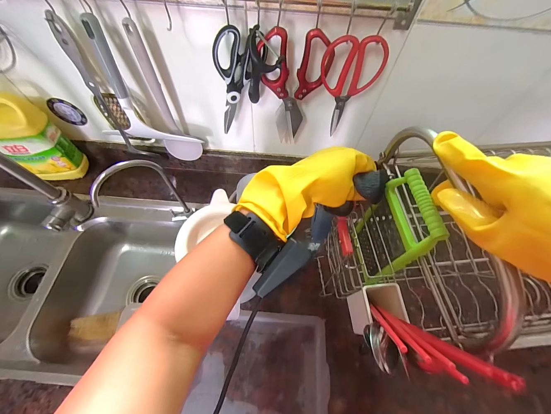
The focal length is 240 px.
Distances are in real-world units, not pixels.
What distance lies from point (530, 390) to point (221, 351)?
0.600 metres

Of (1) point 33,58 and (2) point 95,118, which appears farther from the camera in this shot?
(2) point 95,118

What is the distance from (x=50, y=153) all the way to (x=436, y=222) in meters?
0.758

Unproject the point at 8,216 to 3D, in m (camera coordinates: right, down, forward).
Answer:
(-0.805, 0.029, 0.731)

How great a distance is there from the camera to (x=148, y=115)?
544 mm

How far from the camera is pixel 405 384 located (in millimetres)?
465

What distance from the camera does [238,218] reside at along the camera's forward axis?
0.258 meters

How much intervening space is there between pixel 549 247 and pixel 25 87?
83.6 centimetres

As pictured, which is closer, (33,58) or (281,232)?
(281,232)

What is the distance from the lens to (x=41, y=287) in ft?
1.844

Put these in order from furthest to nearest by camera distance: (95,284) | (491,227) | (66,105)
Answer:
(95,284) → (66,105) → (491,227)

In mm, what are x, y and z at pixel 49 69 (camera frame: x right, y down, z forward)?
(-433, -263, 464)

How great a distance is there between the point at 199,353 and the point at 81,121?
622mm

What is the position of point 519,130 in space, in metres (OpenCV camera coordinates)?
(0.540, -0.170, 0.537)

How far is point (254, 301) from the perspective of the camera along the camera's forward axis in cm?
52.6

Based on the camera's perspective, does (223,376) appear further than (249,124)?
No

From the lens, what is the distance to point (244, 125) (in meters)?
0.558

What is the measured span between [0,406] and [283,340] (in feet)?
1.700

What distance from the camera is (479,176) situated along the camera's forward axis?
187 millimetres

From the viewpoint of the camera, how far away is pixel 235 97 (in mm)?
450

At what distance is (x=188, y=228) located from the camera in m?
0.362

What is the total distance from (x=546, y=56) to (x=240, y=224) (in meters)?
0.576

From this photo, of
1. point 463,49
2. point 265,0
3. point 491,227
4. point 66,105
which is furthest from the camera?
point 66,105
